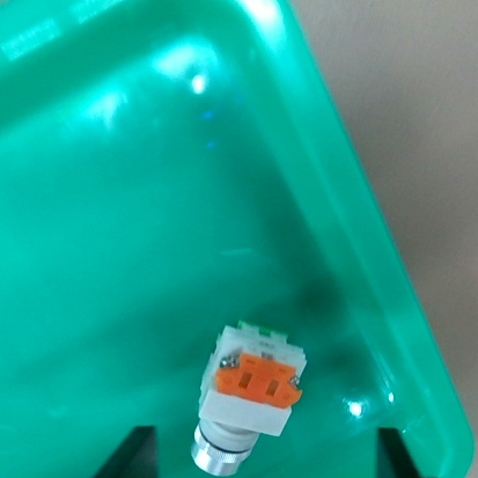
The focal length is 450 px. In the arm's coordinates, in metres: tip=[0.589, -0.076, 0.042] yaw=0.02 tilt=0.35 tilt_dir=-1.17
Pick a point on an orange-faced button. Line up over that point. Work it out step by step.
Orange-faced button: pixel (252, 387)
Spot straight below the gripper: (263, 411)
Gap right in the picture ≈ -0.004 m
Gap up in the picture ≈ 0.011 m
Picture right, in the arm's axes = (cos(yaw), sin(yaw)) = (cos(0.02), sin(0.02)) = (1.000, 0.020)
Picture up, in the arm's axes = (-sin(yaw), cos(yaw)) = (-0.020, 1.000)
Move = gap right · picture right + gap up · picture up = -0.004 · (1.000, 0.020) + 0.011 · (-0.020, 1.000) = (-0.004, 0.011) m
Target = tip + move = (0.589, -0.076) + (-0.004, 0.011) = (0.585, -0.065) m
Distance to move = √((-0.004)² + 0.011²) = 0.012 m
Lined up to begin with (within 0.02 m)? 0.012 < 0.02, so yes
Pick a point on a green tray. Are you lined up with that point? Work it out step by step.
Green tray: pixel (95, 222)
Spot straight below the gripper: (263, 411)
Gap right in the picture ≈ -0.060 m
Gap up in the picture ≈ 0.072 m
Picture right, in the arm's axes = (cos(yaw), sin(yaw)) = (cos(0.02), sin(0.02)) = (1.000, 0.020)
Picture up, in the arm's axes = (-sin(yaw), cos(yaw)) = (-0.020, 1.000)
Move = gap right · picture right + gap up · picture up = -0.060 · (1.000, 0.020) + 0.072 · (-0.020, 1.000) = (-0.061, 0.071) m
Target = tip + move = (0.589, -0.076) + (-0.061, 0.071) = (0.528, -0.005) m
Distance to move = √((-0.061)² + 0.071²) = 0.094 m
Lined up (within 0.02 m)? 0.094 ≥ 0.02, so no
